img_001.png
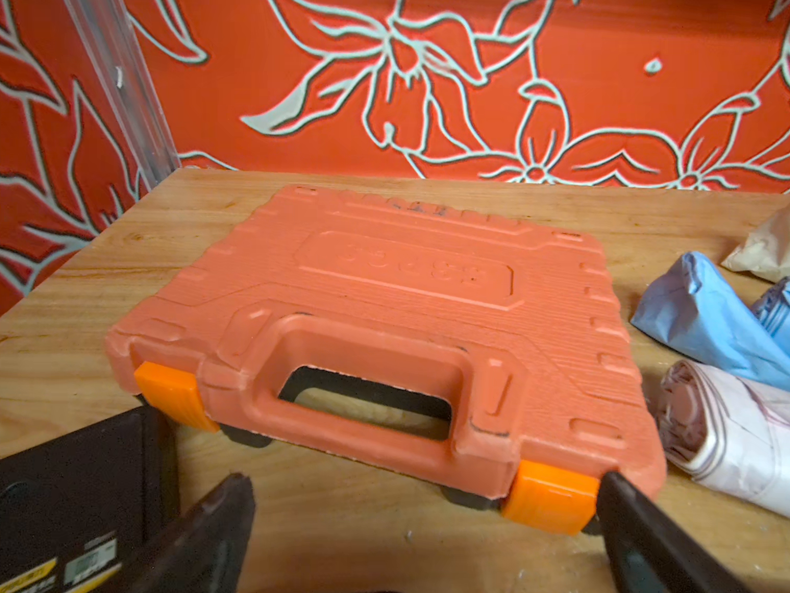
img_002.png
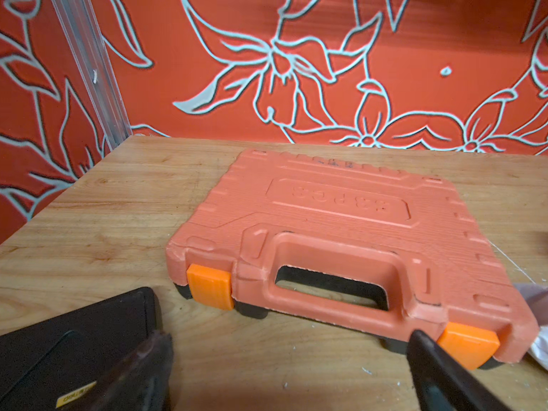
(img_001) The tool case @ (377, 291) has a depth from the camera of 20.5 centimetres.
